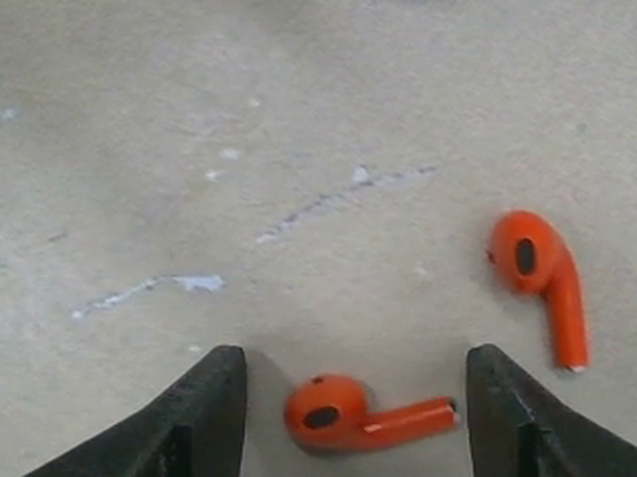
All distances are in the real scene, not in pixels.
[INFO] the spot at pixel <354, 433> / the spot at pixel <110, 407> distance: 48 mm
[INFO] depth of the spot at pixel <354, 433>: 149 mm
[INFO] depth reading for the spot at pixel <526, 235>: 139 mm
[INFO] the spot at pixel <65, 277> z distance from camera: 156 mm
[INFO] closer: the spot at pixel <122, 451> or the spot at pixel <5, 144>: The spot at pixel <122, 451>
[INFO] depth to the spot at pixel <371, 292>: 152 mm
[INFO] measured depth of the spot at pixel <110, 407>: 156 mm
